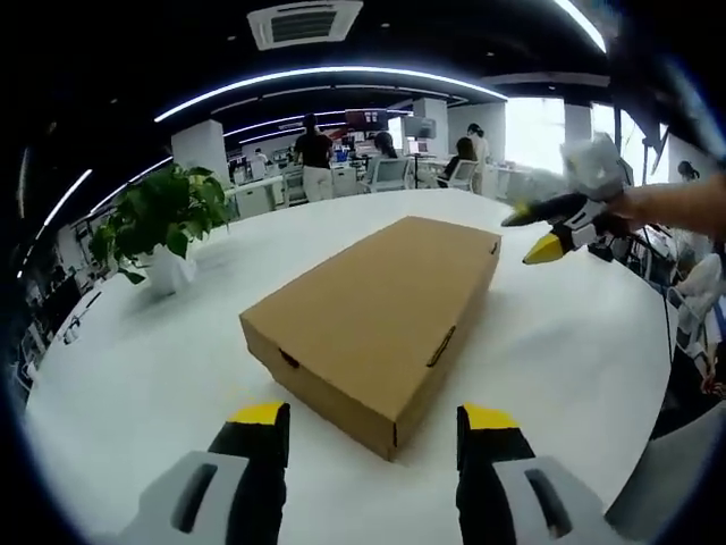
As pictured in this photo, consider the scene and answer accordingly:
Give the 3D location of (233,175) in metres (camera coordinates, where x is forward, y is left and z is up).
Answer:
(4.320, 3.273, 2.811)

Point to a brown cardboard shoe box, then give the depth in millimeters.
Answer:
(379, 312), 176 millimeters

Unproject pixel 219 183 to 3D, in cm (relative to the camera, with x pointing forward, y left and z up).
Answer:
(45.2, 38.3, 28.0)

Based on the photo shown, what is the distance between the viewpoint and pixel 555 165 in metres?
2.873

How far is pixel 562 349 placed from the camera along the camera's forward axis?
23.2cm

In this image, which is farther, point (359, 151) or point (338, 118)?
point (338, 118)

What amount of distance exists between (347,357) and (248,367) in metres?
0.178

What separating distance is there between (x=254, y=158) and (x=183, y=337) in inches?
225.19

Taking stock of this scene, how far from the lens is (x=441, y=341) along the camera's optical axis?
0.148 m

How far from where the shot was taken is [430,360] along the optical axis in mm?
136

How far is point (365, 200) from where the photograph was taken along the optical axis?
910 mm

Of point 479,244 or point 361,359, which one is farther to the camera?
point 479,244

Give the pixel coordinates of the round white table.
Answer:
(146, 363)

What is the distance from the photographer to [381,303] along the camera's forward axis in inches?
7.28

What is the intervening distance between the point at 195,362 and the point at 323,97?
6.043 meters

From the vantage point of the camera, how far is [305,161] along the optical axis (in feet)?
7.433

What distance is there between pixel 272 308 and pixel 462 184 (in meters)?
2.918

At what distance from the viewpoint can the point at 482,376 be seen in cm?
22.2

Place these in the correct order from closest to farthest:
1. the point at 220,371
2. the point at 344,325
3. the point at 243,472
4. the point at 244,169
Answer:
the point at 243,472 → the point at 344,325 → the point at 220,371 → the point at 244,169

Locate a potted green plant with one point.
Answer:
(159, 226)
